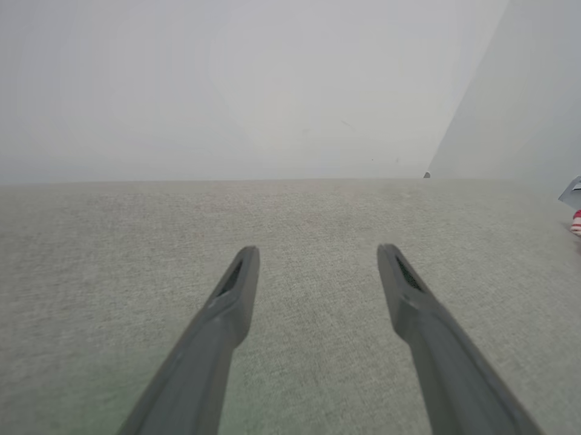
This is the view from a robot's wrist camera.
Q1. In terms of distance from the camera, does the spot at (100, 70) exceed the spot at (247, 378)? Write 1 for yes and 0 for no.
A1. 1

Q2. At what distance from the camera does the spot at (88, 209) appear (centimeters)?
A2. 23.1 centimetres

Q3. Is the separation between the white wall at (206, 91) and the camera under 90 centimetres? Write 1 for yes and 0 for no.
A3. 1

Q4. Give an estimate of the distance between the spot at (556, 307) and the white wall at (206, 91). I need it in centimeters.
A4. 43.5 centimetres

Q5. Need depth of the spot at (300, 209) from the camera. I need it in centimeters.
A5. 26.4 centimetres

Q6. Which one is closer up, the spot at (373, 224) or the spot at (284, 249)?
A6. the spot at (284, 249)

